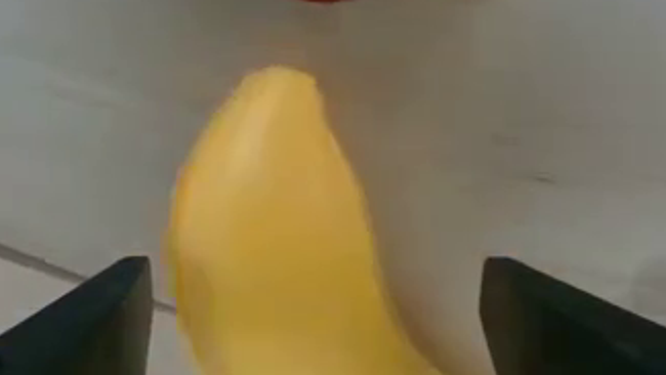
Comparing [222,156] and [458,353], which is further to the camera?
[458,353]

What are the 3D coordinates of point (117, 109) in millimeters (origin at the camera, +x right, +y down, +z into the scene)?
(-41, -15, 125)

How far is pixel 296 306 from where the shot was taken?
12.0 centimetres

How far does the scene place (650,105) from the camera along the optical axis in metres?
0.117

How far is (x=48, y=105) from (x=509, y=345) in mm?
94

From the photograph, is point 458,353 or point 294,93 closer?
point 294,93

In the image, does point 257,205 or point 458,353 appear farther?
point 458,353

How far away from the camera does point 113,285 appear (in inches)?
3.55

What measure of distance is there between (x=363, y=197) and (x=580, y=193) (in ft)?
0.128

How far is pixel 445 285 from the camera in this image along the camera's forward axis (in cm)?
13.4

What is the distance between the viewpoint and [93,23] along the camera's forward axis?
0.118 meters

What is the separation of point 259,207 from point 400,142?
0.029 m

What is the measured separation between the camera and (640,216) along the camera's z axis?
12.5 cm

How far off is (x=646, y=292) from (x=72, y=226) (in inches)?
4.49

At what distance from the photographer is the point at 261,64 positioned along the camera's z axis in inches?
4.69

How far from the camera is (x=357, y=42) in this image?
0.116 m

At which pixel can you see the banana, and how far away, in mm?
(306,318), 121 mm

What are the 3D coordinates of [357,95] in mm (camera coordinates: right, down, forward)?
(4, -17, 120)
